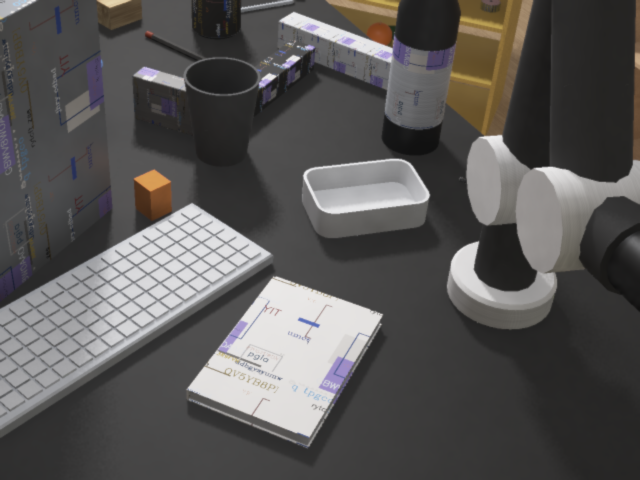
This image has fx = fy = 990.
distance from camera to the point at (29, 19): 90.3 cm
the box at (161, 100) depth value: 126.2 cm
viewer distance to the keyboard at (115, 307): 99.5 cm
